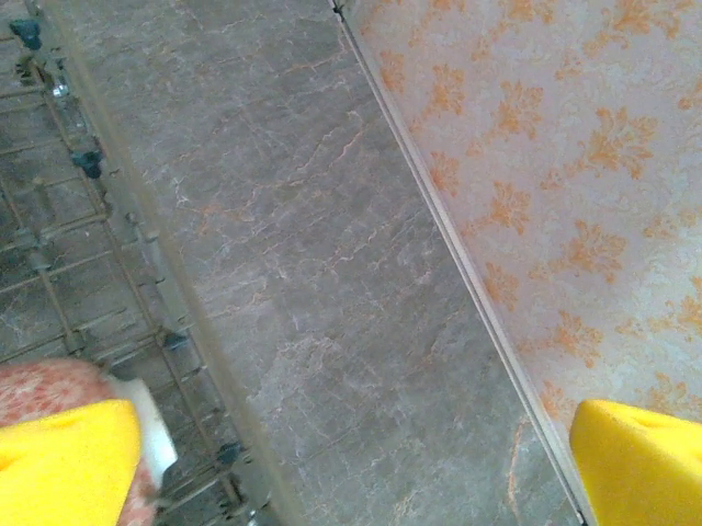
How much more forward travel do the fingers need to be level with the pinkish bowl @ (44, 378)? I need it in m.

About 0.075 m.

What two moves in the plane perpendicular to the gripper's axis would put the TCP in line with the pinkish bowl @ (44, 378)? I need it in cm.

Left: 13.6 cm, down: 5.5 cm.

